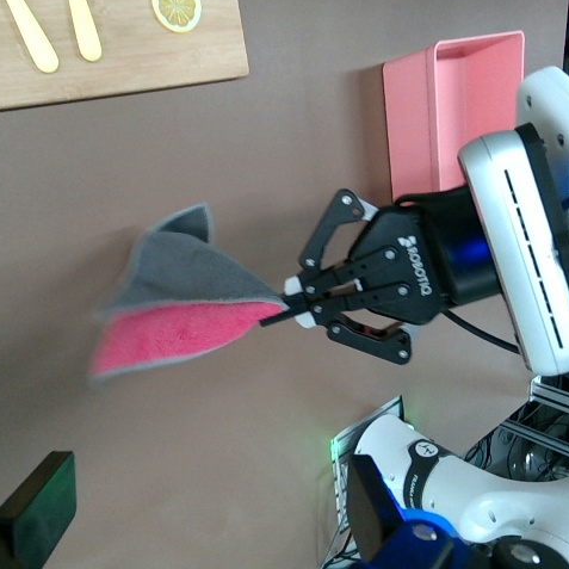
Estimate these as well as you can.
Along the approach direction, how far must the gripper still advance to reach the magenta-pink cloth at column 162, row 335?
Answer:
18.7 cm
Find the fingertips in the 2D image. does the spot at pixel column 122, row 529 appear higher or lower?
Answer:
lower
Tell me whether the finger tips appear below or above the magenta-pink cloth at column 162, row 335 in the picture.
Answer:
below
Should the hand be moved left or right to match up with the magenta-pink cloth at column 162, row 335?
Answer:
left
